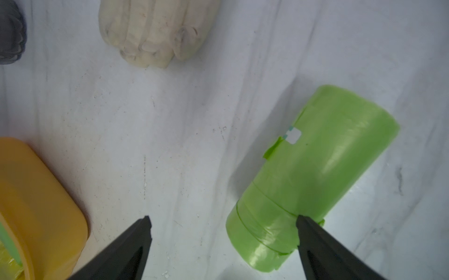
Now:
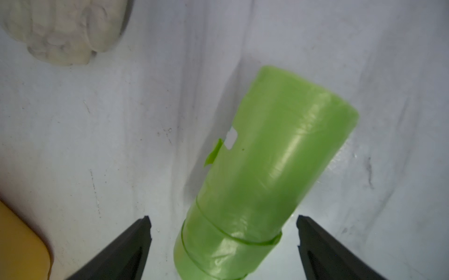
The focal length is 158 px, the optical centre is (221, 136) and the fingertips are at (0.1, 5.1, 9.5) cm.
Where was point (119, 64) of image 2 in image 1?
[189, 71]
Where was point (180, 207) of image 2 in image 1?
[223, 196]
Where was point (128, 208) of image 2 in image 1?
[173, 192]
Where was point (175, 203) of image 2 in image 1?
[219, 191]
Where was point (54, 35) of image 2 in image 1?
[147, 44]
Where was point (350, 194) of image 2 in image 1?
[381, 198]
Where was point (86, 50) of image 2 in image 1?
[169, 58]
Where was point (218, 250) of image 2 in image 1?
[275, 223]
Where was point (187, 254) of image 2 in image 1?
[244, 226]
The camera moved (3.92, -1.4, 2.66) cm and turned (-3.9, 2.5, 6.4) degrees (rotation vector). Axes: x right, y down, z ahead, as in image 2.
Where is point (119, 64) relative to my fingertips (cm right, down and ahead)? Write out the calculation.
Match in image 1: (189, 71)
Lens distortion: small
Without the rotation = (189, 71) rotated by (3.9, -2.5, -6.4) degrees = (173, 62)
Disparity in x = 173 − 119 = 54 px
Pixels from centre = 173 − 221 = -48 px
Depth = (focal length × move right − pixels from centre × move ahead) / disparity = (158 × 3.92 − (-48) × 2.66) / 54 = (619.36 − (-127.68)) / 54 = 747.04 / 54 = 13.8 cm
Right of the camera ≈ -9.0 cm
Down from the camera ≈ -5.9 cm
Offset = (right, down, depth) − fingertips = (-9.0, -5.9, 13.8) − (0.1, 5.1, 9.5) = (-9.1, -11.0, 4.3) cm
Between the fingers? no
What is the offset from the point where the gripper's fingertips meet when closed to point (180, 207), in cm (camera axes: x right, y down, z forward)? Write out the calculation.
Match in image 1: (223, 196)
Lens distortion: small
Without the rotation = (223, 196) rotated by (3.9, -2.5, -6.4) degrees = (222, 184)
Disparity in x = 222 − 180 = 42 px
Pixels from centre = 222 − 221 = 1 px
Depth = (focal length × move right − pixels from centre × move ahead) / disparity = (158 × 3.92 − 1 × 2.66) / 42 = (619.36 − 2.66) / 42 = 616.7 / 42 = 14.7 cm
Right of the camera ≈ -3.8 cm
Down from the camera ≈ 6.2 cm
Offset = (right, down, depth) − fingertips = (-3.8, 6.2, 14.7) − (0.1, 5.1, 9.5) = (-3.9, 1.1, 5.2) cm
Between the fingers? no
